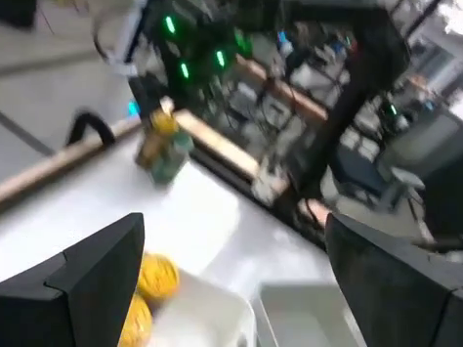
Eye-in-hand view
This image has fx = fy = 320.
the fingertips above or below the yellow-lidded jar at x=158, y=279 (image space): Above
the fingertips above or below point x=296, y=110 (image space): Below
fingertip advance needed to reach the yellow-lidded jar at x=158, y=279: 0.175 m
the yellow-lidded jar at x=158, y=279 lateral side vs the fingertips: Left
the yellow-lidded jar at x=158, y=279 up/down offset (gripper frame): Down: 0.160 m
